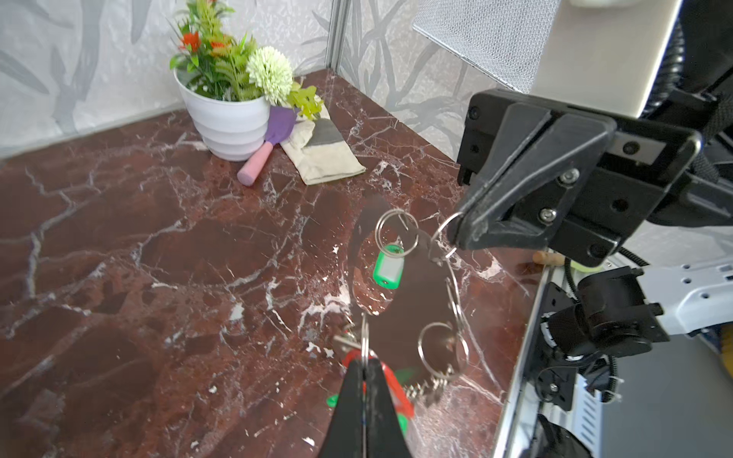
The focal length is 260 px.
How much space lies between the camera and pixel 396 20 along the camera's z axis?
628 millimetres

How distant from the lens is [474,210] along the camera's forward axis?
0.105 m

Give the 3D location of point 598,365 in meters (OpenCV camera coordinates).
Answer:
(0.379, 0.208, 0.417)

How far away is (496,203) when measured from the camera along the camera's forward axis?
0.105 m

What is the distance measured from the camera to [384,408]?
0.069 meters

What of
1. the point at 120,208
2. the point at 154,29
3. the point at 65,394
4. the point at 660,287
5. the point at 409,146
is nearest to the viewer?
the point at 65,394

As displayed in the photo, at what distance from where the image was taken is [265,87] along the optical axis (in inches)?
14.05

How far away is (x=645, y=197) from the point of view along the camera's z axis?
0.120 m

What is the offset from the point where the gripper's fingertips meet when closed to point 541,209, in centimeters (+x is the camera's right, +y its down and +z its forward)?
(9.4, -6.0, 4.1)

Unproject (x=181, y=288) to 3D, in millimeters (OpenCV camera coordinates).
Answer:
(-227, 70, 318)

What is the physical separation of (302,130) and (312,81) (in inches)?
8.76

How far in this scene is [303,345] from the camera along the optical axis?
0.318 metres

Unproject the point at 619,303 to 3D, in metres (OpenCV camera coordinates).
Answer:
(0.313, 0.087, 0.316)

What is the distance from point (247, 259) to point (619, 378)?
2.012 ft

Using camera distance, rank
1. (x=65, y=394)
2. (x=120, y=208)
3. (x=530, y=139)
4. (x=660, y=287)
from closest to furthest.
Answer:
(x=530, y=139) < (x=65, y=394) < (x=660, y=287) < (x=120, y=208)

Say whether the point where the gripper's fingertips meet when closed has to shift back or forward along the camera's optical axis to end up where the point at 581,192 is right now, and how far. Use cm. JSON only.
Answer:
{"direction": "forward", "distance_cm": 4.2}

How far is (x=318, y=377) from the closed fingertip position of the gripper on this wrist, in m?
0.245

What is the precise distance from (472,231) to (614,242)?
87mm

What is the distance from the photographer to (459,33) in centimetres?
54.1

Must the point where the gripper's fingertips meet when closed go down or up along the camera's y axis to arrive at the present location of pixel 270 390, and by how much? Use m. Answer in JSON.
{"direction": "down", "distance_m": 0.117}

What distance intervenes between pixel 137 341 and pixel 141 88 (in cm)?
41.8

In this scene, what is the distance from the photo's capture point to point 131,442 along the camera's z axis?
0.236 metres

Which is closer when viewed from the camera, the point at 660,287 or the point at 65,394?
the point at 65,394

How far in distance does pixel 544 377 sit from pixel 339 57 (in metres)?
0.847

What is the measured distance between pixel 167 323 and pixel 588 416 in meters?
0.573

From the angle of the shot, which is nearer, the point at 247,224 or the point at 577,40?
the point at 577,40

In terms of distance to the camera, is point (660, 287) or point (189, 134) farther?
point (189, 134)
